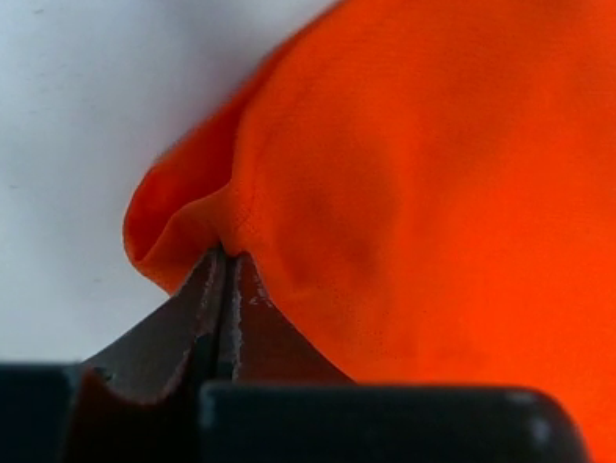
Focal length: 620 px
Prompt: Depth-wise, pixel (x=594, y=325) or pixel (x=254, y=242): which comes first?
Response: Pixel (x=254, y=242).

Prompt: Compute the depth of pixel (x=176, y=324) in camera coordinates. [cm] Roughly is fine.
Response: About 10 cm.

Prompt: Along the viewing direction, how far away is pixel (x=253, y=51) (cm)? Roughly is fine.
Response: About 14 cm.

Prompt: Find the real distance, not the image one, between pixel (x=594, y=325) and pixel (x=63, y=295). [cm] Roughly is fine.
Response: About 20 cm.

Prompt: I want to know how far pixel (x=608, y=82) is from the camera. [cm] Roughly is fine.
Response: About 17 cm.

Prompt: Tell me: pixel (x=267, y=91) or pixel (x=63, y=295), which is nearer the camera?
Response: Pixel (x=267, y=91).

